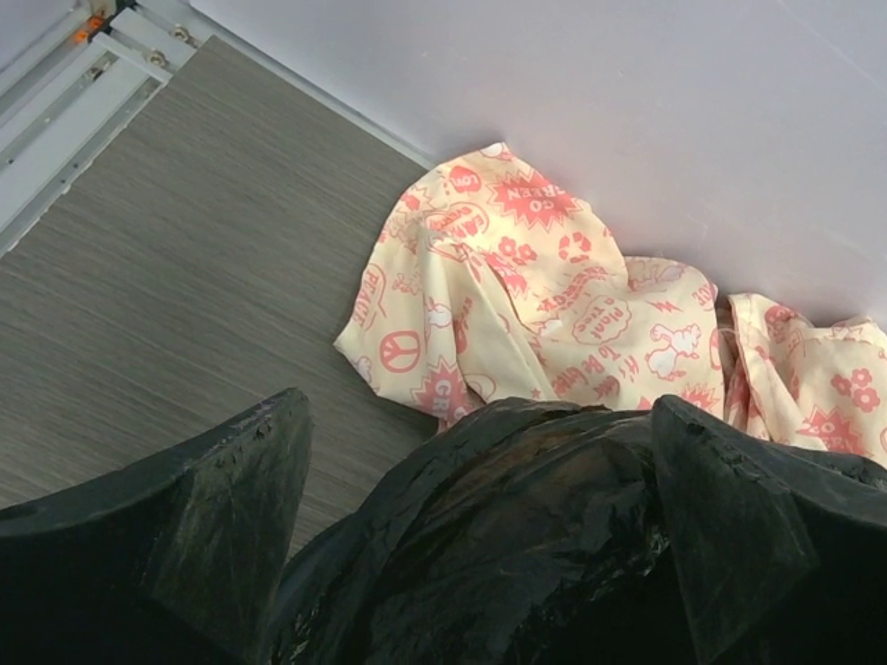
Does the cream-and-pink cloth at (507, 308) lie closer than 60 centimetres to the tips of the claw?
yes
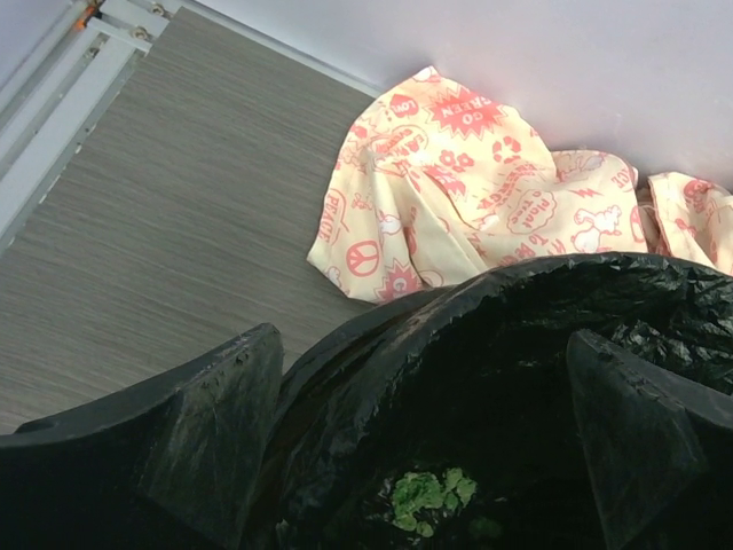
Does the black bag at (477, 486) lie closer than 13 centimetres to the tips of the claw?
no
